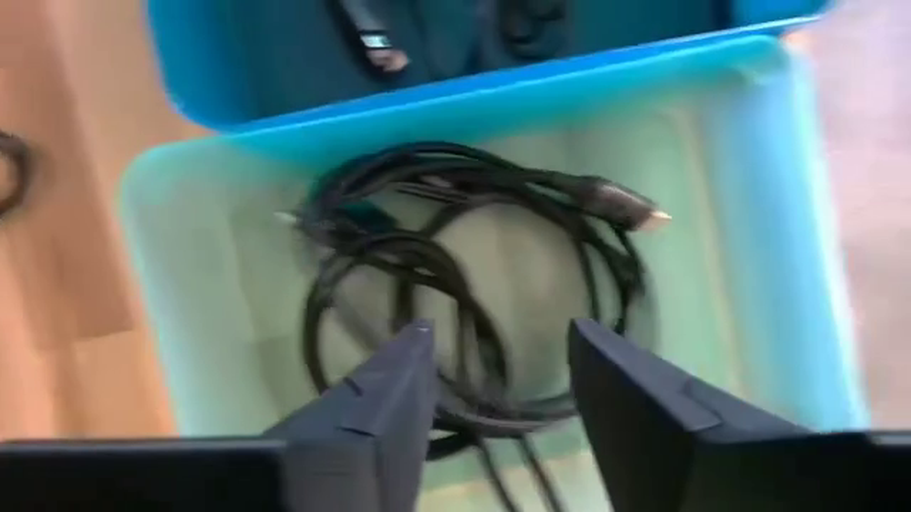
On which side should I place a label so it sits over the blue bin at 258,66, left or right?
Left.

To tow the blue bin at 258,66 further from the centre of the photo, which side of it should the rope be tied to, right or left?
Left.

